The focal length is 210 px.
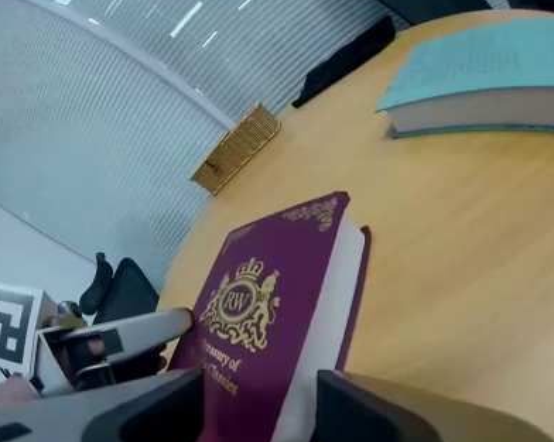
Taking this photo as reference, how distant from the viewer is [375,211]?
0.165 m

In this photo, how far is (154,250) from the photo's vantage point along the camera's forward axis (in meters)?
1.010

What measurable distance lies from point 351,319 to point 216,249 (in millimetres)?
302

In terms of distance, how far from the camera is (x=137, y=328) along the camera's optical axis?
0.122 meters

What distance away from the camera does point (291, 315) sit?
0.339 feet

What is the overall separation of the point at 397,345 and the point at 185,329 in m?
0.154

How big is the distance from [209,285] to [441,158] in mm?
229

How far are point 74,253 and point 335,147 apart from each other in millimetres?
1406

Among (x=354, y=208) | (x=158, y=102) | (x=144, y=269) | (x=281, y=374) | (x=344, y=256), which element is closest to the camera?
(x=281, y=374)

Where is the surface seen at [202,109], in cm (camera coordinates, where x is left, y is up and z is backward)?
(26.4, 41.9, -73.9)

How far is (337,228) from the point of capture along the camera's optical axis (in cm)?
12.2

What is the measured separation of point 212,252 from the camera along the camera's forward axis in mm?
381

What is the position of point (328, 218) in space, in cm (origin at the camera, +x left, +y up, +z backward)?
(-3.2, 0.2, -13.2)

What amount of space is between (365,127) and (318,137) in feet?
0.323

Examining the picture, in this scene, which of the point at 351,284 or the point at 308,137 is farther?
the point at 308,137

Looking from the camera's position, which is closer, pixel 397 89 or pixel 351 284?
pixel 351 284

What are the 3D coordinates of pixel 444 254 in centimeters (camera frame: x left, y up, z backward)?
(-9.6, -1.6, -10.5)

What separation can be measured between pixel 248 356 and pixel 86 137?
1045 millimetres

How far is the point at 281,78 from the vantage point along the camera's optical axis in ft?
2.342

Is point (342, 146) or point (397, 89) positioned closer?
point (397, 89)

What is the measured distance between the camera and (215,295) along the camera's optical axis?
6.79 inches

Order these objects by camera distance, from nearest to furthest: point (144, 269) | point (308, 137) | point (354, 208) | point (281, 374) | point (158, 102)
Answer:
point (281, 374), point (354, 208), point (308, 137), point (158, 102), point (144, 269)

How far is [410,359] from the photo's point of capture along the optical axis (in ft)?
0.271
